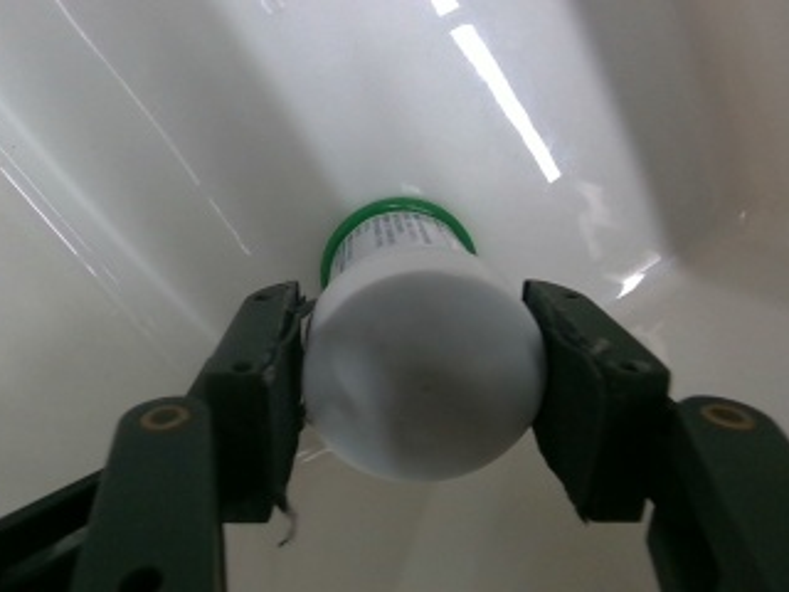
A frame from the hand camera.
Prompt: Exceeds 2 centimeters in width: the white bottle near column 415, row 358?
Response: yes

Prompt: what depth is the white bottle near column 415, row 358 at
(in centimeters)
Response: 8.3 centimeters

